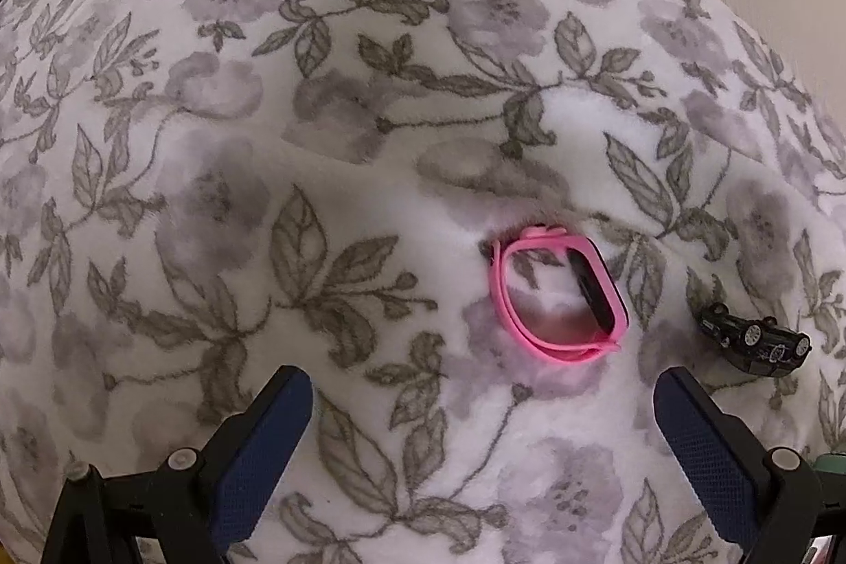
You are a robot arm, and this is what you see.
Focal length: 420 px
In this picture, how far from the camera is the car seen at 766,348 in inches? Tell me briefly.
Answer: Depth: 6.7 inches.
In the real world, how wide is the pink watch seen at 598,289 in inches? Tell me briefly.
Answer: 2.0 inches or so.
